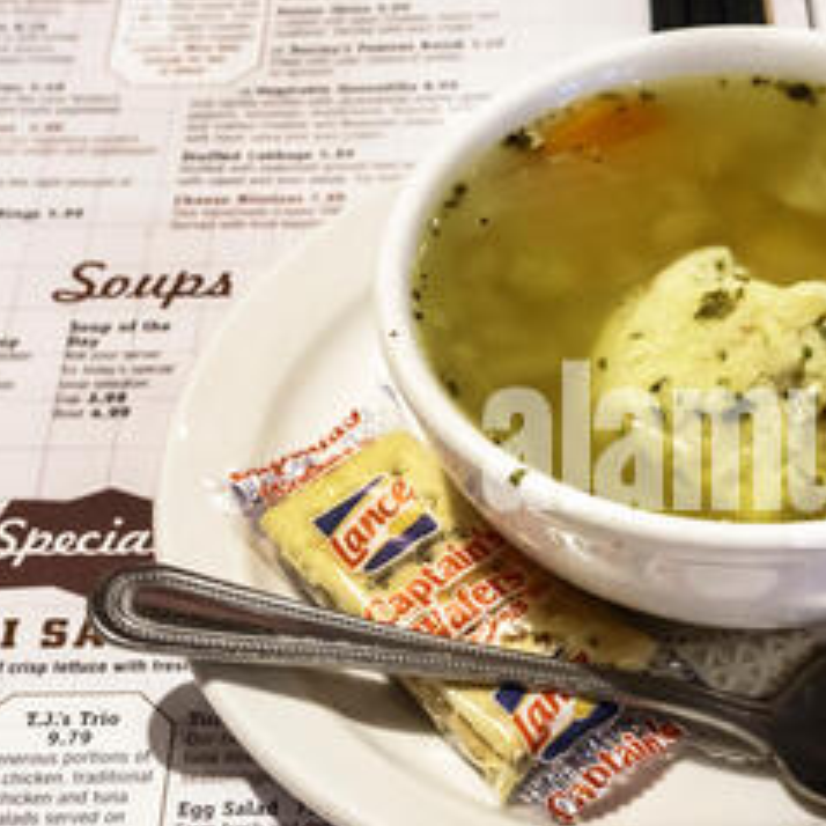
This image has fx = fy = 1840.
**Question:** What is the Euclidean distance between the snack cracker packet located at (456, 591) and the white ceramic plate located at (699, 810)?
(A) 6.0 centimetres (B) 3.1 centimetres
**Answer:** (A)

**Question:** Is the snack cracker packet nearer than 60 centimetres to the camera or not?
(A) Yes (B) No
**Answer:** (A)

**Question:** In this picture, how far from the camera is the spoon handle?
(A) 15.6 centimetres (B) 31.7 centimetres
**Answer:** (B)

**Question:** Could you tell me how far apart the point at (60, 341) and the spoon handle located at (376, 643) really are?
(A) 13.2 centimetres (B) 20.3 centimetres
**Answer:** (A)

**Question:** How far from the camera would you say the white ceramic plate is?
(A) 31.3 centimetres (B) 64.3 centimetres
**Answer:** (A)

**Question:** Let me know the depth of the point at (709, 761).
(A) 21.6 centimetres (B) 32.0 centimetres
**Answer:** (B)

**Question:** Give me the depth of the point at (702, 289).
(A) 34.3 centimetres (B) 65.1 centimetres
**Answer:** (A)

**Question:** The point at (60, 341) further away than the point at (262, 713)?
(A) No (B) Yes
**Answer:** (B)

